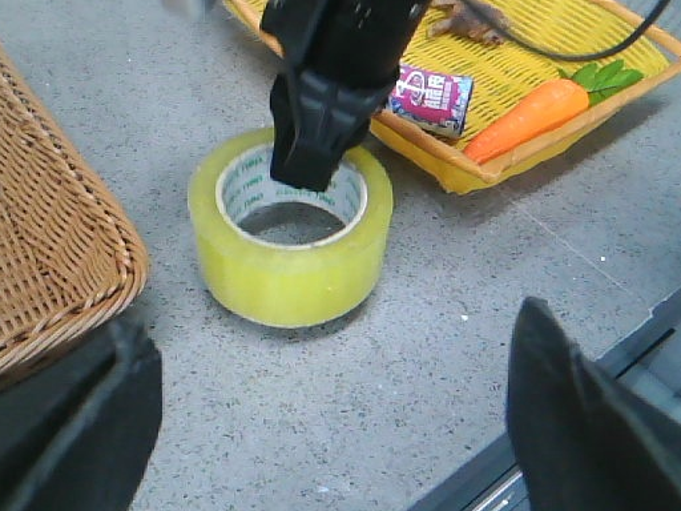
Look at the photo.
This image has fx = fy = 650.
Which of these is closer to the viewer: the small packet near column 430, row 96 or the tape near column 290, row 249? the tape
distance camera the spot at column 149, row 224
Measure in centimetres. 43.4 cm
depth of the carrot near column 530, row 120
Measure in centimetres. 48.6 cm
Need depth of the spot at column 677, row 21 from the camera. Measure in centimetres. 71.1 cm
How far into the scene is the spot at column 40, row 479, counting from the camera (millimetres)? 77 mm
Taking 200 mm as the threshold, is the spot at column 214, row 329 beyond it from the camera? yes
